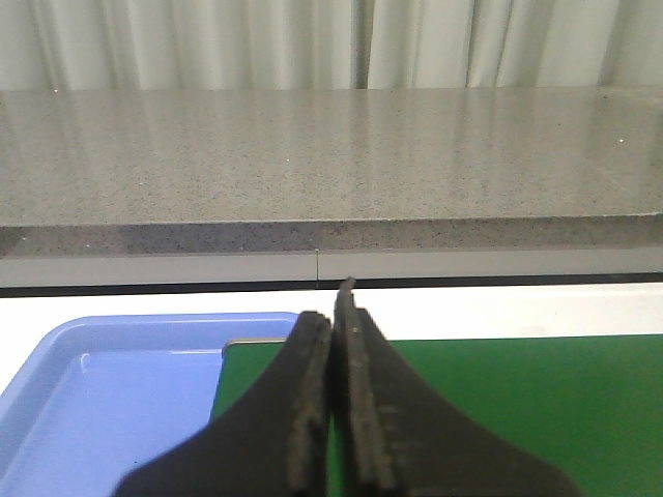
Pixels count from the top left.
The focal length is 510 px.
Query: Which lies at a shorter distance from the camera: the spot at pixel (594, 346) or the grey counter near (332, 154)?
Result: Closer: the spot at pixel (594, 346)
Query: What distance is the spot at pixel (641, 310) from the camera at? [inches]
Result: 22 inches or so.
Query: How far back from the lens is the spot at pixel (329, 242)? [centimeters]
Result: It's 58 centimeters away.
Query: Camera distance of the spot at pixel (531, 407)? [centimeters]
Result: The spot at pixel (531, 407) sits about 36 centimeters away.
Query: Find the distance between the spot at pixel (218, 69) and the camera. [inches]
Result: I'd say 43 inches.
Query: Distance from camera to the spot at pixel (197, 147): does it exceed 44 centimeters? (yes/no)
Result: Yes.
